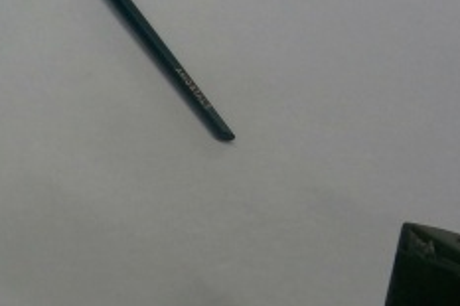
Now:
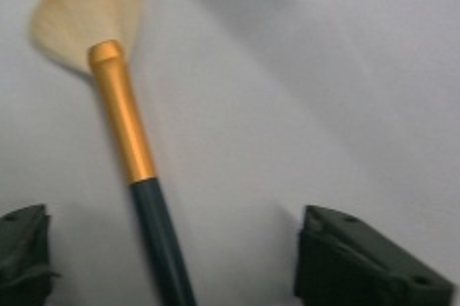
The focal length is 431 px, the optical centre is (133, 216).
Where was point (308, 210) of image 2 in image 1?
on the gripper
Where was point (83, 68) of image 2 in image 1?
out of view
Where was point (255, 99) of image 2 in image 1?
out of view
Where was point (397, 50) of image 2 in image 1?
out of view
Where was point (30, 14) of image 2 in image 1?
out of view
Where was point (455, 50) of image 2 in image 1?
out of view
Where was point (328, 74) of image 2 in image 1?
out of view
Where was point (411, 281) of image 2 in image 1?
on the gripper
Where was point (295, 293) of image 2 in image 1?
on the gripper
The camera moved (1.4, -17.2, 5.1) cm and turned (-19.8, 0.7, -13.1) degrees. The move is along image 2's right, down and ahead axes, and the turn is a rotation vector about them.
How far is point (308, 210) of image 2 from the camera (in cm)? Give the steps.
Same point in image 1: it moves with the camera, so can't triangulate
Depth by eye ≈ 10.1 cm
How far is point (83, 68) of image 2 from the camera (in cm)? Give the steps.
Same point in image 1: out of view, so can't triangulate
Depth by eye ≈ 11.1 cm
